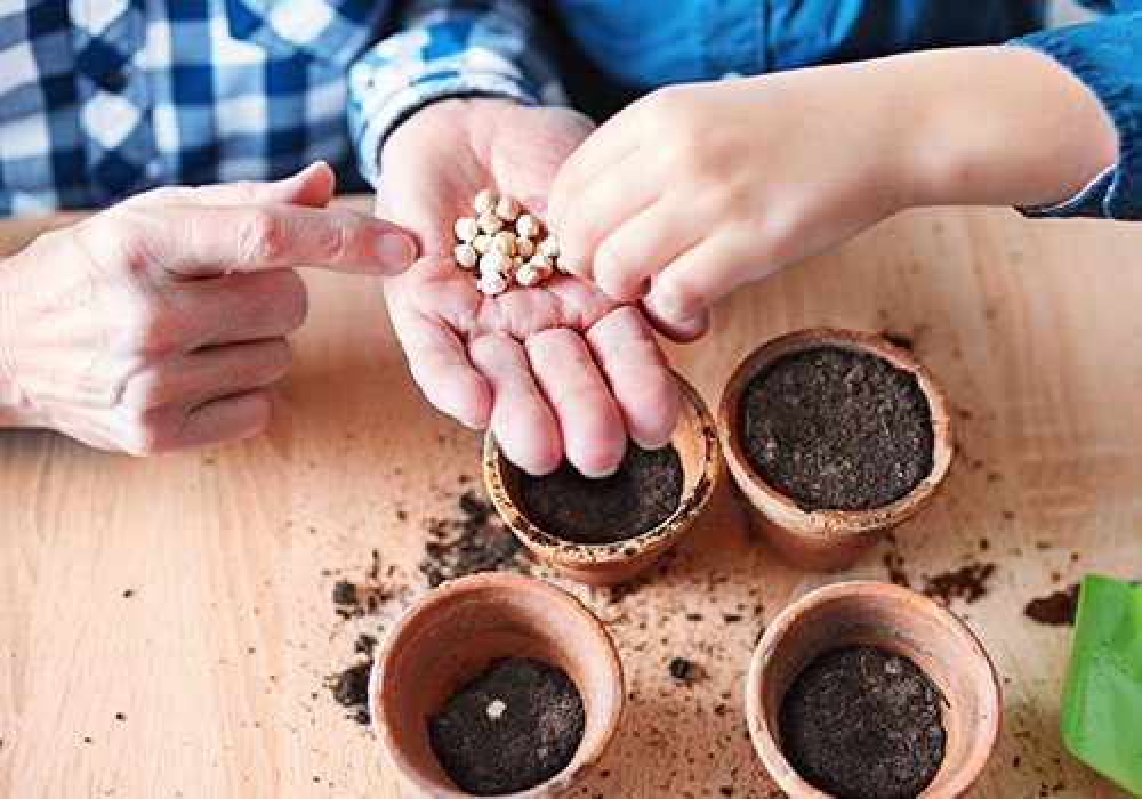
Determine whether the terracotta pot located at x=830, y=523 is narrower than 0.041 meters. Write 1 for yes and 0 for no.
0
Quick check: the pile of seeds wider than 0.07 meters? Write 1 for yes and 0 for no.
0
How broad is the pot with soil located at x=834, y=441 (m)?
0.080 meters.
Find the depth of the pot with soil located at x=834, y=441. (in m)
0.577 meters.
